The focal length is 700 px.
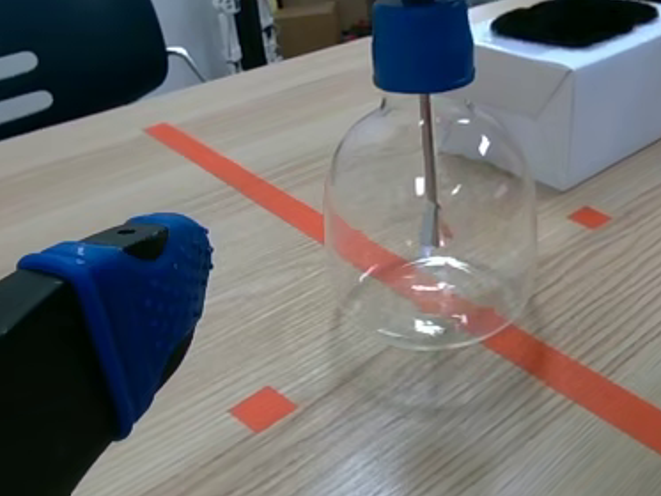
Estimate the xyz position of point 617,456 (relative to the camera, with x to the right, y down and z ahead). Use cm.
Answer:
(10.4, 7.6, 24.1)

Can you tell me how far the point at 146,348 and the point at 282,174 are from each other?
372mm

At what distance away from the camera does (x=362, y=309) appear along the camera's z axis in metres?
0.290

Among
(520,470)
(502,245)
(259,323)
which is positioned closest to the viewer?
(520,470)

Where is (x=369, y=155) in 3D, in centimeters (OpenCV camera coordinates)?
(1.6, -3.6, 27.1)

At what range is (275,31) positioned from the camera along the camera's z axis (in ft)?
7.832

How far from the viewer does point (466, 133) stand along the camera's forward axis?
262mm

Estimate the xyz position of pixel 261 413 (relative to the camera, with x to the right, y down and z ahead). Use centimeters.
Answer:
(-2.7, 6.6, 28.3)

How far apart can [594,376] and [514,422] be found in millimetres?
43

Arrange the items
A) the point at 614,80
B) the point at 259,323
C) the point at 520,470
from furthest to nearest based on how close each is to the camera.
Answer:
the point at 614,80 → the point at 259,323 → the point at 520,470

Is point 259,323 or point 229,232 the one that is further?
point 229,232

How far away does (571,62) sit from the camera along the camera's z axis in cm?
37.6

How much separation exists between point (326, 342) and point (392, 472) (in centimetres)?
8.0

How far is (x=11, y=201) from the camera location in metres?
0.471

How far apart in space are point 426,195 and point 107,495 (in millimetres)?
158

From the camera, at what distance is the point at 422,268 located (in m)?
0.269

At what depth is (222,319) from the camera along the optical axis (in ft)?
1.111

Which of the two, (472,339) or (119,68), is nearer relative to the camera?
(472,339)

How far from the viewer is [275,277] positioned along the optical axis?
14.40 inches

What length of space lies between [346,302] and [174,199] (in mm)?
192

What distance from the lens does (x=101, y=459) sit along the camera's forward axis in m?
0.272

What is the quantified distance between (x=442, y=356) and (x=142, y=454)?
4.95 inches

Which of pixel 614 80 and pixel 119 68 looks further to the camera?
pixel 119 68
